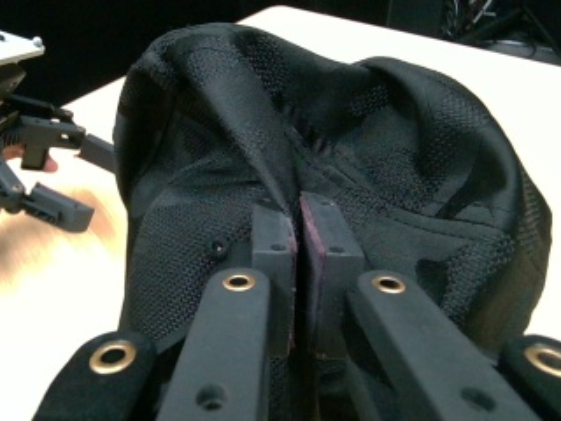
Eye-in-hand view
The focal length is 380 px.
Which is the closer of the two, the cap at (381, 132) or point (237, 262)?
point (237, 262)
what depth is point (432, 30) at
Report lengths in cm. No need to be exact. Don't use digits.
one hundred forty-six centimetres
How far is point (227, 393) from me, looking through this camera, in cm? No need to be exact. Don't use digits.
five centimetres
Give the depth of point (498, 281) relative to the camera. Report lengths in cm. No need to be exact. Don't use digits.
ten centimetres
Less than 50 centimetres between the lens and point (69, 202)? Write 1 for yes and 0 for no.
1
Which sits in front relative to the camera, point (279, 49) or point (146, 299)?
point (146, 299)
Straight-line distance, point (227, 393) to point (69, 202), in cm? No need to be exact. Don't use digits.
twenty-four centimetres
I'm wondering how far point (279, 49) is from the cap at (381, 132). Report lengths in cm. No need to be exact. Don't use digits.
four centimetres
